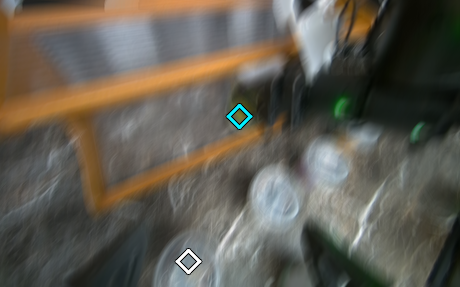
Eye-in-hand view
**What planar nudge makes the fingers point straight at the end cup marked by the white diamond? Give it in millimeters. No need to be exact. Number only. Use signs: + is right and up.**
(-40, -101)

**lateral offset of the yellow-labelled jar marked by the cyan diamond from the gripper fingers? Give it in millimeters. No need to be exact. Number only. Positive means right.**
+26

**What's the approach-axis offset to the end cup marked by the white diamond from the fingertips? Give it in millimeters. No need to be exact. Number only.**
37

